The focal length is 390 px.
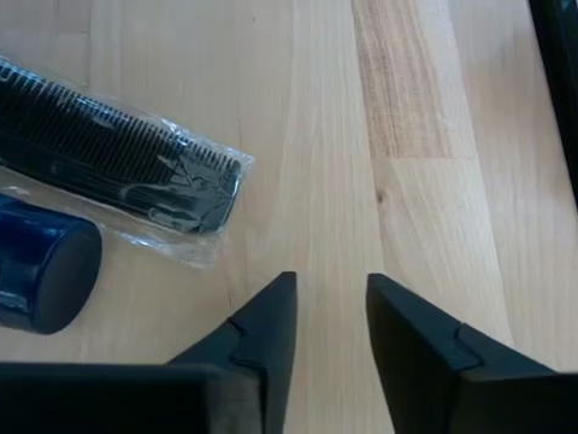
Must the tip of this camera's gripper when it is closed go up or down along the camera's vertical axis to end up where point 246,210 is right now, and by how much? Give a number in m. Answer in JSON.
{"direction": "up", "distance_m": 0.022}

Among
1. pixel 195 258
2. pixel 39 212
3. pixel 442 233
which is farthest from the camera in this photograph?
pixel 442 233

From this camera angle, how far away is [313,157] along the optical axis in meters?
0.137

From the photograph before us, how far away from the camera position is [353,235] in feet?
0.437

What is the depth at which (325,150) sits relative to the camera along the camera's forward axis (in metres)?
0.138

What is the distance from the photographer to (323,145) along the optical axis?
5.46 inches

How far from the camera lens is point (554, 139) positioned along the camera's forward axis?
0.546 feet

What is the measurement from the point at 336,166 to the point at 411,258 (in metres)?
0.042

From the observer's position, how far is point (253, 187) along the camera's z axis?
0.129 metres

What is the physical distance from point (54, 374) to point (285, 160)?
106 millimetres

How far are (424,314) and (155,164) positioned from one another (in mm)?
88

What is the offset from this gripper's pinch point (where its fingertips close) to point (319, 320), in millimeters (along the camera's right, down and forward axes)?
(-2, 13, 15)

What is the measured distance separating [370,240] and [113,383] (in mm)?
109

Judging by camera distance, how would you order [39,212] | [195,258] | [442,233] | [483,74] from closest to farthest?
[39,212], [195,258], [442,233], [483,74]

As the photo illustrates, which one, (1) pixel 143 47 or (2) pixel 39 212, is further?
(1) pixel 143 47

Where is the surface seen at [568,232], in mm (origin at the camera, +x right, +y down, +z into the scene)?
(115, 6, 157)

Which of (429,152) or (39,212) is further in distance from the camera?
(429,152)

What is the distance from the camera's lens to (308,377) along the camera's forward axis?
119 mm

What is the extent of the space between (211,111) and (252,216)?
38 millimetres

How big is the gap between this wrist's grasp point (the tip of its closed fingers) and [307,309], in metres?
0.018

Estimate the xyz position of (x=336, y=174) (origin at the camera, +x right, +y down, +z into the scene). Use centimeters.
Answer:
(1.7, -1.5, 13.7)

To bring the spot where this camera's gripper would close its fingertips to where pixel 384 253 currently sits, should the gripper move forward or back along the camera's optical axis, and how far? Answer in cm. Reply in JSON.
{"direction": "forward", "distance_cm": 2.5}

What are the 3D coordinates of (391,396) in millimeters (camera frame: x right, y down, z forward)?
(23, 40, 85)

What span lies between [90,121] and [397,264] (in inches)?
4.28

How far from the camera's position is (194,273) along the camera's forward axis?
118mm

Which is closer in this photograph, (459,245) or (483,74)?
(459,245)

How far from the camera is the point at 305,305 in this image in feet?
0.406
